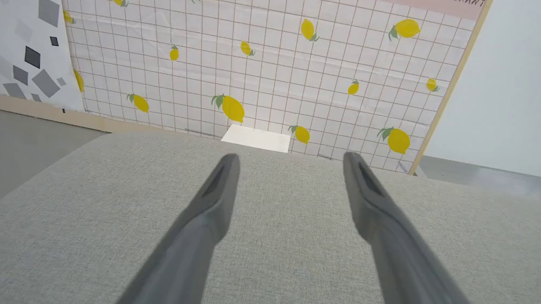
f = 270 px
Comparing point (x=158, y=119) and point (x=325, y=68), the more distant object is point (x=158, y=119).
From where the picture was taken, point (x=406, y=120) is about 853 mm away.
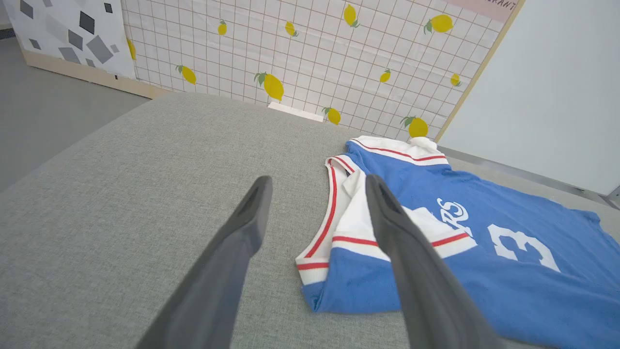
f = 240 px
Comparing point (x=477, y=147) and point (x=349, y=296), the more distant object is point (x=477, y=147).
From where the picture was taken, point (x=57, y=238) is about 178 mm away.
